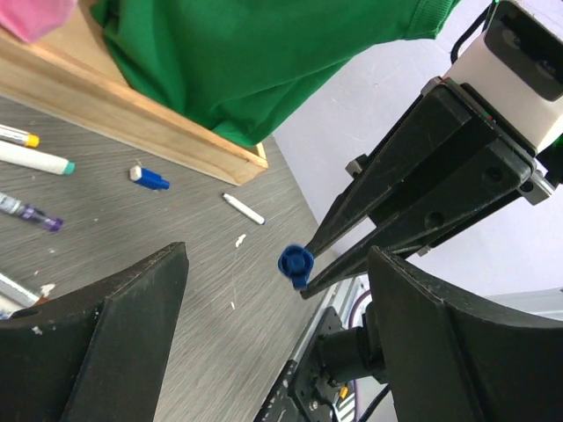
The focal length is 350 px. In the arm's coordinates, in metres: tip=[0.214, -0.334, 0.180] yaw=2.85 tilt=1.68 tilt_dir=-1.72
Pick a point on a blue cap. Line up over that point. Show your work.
Blue cap: pixel (296, 261)
Going straight down, the gripper lands at: (64, 356)
Gap right in the picture ≈ -0.011 m (as if seen from straight overhead; perspective puts the point's pixel right of the landing spot)
Gap up in the picture ≈ -0.022 m (as if seen from straight overhead; perspective puts the point's pixel above the landing spot)
Picture right, in the arm's axes = (cos(yaw), sin(yaw)) = (cos(2.85), sin(2.85)) = (-0.958, 0.287)
Picture up, in the arm's axes = (-sin(yaw), cos(yaw)) = (-0.287, -0.958)
Move = gap right × picture right + gap up × picture up = -0.011 × (-0.958, 0.287) + (-0.022) × (-0.287, -0.958) = (0.017, 0.018) m
New position = tip + move = (0.214, -0.334) + (0.017, 0.018) = (0.231, -0.316) m
Length of the move = √(0.017² + 0.018²) = 0.025 m
Lined up before the move (within 0.02 m)? 0.025 ≥ 0.02, so no
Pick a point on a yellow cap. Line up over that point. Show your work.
Yellow cap: pixel (32, 142)
Going straight down, the gripper lands at: (64, 356)
Gap right in the picture ≈ -0.095 m
Gap up in the picture ≈ 0.115 m
Picture right, in the arm's axes = (cos(yaw), sin(yaw)) = (cos(2.85), sin(2.85)) = (-0.958, 0.287)
Picture up, in the arm's axes = (-sin(yaw), cos(yaw)) = (-0.287, -0.958)
Move = gap right × picture right + gap up × picture up = -0.095 × (-0.958, 0.287) + 0.115 × (-0.287, -0.958) = (0.058, -0.137) m
New position = tip + move = (0.214, -0.334) + (0.058, -0.137) = (0.272, -0.471) m
Length of the move = √(0.058² + (-0.137)²) = 0.149 m
Lined up before the move (within 0.02 m)? 0.149 ≥ 0.02, so no
